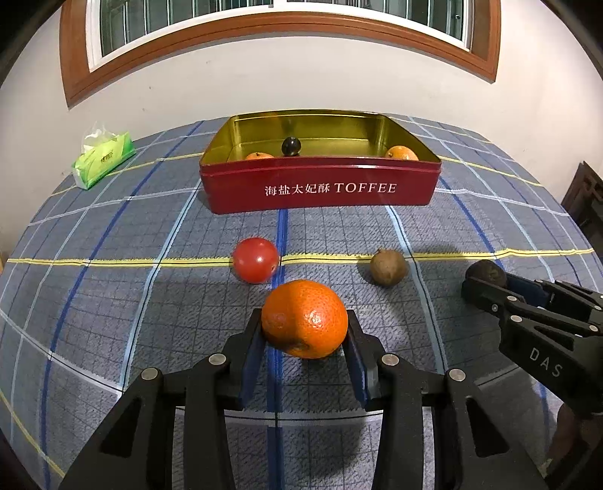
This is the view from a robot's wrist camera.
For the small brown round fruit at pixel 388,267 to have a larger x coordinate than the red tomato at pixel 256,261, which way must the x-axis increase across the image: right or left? right
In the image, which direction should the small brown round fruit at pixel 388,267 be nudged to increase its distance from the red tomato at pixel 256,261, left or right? right
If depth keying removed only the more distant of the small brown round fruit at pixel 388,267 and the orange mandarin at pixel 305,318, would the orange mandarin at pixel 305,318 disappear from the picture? no
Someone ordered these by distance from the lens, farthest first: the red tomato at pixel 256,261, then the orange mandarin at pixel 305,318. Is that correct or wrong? correct
